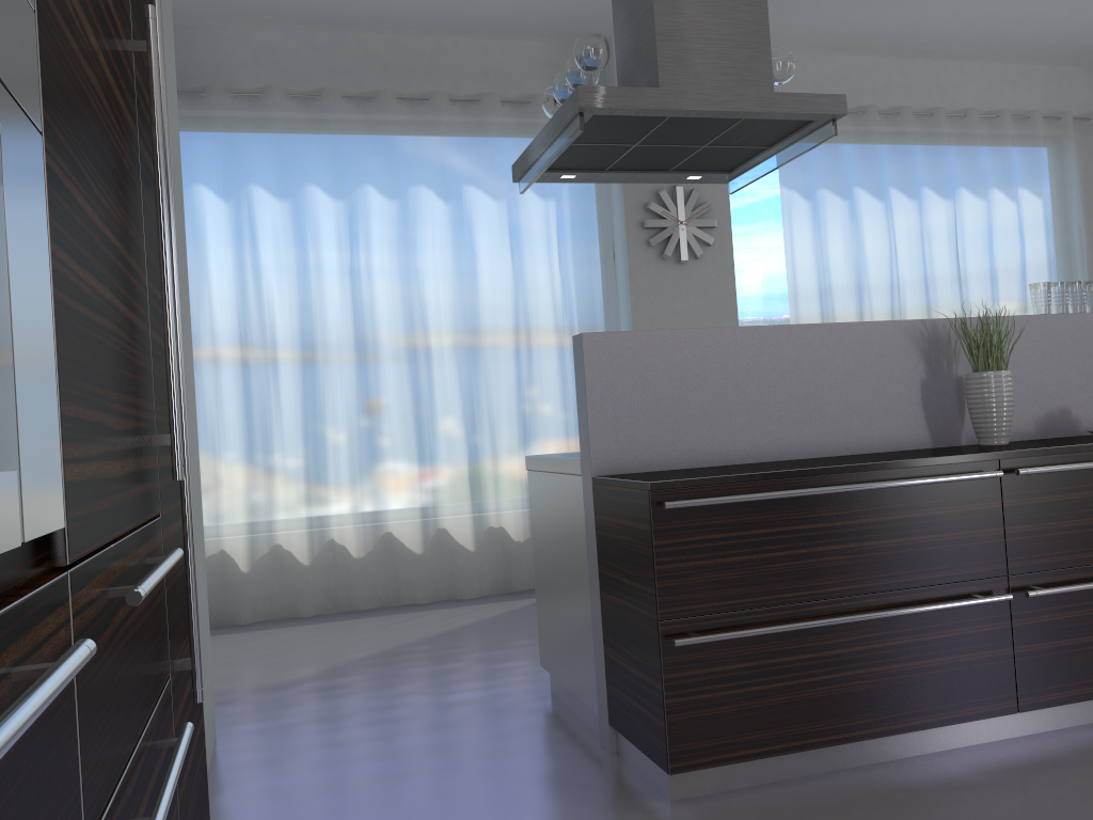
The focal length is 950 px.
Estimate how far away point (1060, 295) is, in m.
3.457
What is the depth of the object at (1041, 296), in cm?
347.0
